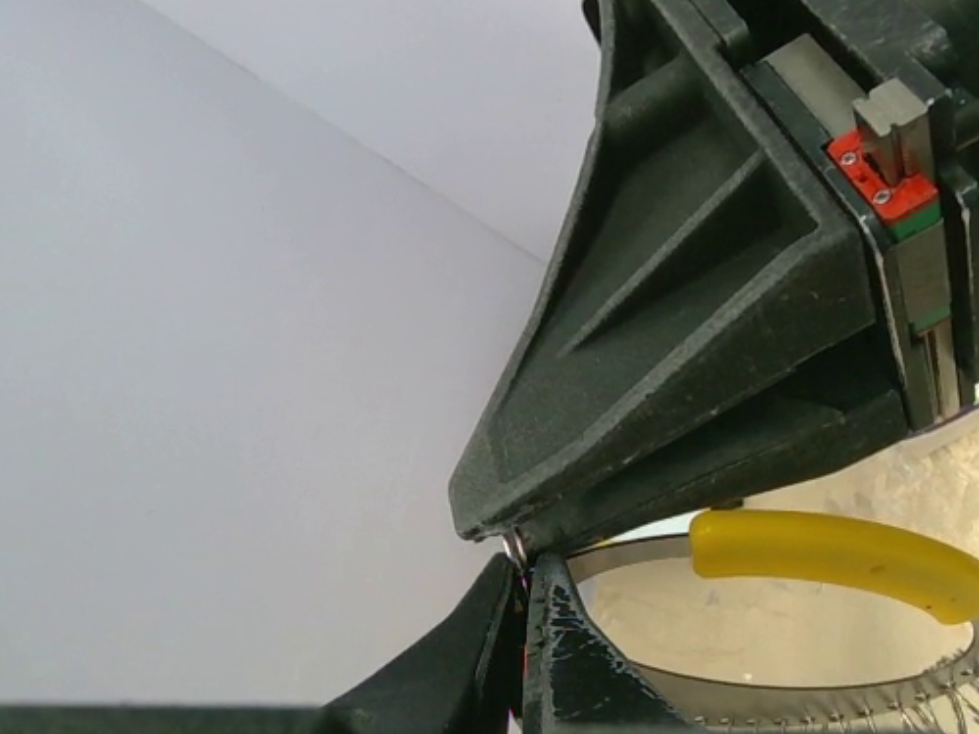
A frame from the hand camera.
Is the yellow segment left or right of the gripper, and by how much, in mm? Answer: Right by 71 mm
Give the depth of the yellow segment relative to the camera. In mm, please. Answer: 143 mm
